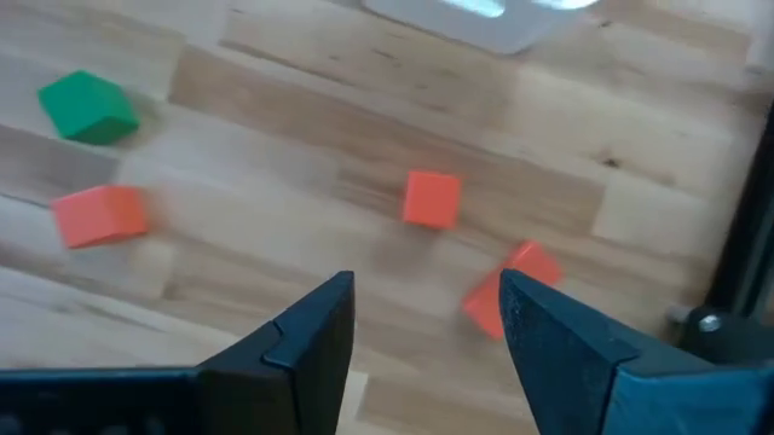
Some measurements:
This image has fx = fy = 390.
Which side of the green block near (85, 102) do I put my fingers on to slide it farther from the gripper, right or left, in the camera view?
right
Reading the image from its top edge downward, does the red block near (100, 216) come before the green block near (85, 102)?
no
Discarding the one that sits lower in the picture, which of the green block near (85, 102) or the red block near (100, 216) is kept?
the green block
